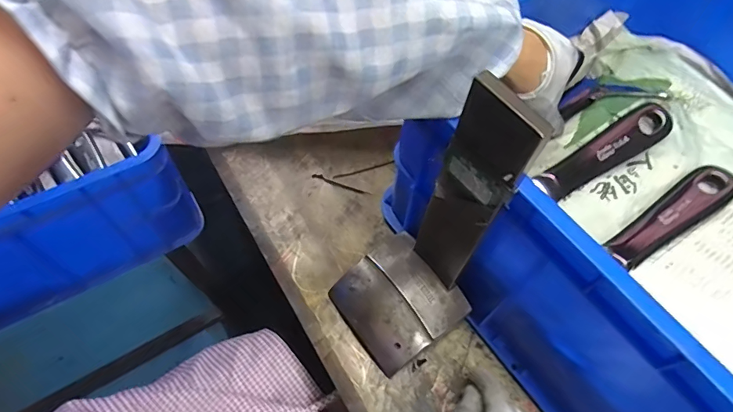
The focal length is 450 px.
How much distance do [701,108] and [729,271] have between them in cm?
17.8

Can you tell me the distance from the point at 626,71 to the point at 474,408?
0.368 m

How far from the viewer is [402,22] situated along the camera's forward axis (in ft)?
0.780

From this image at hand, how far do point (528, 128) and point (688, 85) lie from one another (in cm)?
33.1

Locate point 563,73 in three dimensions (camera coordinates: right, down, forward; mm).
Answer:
(147, -99, 338)

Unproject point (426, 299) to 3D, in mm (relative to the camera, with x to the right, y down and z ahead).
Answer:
(53, 82, 395)

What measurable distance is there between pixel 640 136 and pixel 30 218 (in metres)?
0.581

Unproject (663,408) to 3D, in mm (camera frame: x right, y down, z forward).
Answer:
(245, 167, 373)

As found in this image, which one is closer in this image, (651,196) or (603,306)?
(603,306)

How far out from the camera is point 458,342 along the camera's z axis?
425mm

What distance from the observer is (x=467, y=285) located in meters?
0.421

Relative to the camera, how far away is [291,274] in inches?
17.80

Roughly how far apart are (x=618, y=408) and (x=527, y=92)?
0.282m

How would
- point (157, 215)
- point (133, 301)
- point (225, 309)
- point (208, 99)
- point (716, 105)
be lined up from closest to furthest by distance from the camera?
point (208, 99), point (716, 105), point (157, 215), point (225, 309), point (133, 301)

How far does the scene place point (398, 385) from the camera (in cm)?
40.3

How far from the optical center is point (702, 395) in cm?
23.8

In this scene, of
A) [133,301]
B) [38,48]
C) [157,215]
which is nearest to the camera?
[38,48]

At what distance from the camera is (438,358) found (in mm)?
417

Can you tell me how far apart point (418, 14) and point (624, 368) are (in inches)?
13.67

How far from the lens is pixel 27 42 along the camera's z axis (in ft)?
0.548

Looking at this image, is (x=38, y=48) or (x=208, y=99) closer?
(x=38, y=48)

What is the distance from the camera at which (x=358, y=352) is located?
41.6cm

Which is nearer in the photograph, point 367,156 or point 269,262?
point 269,262
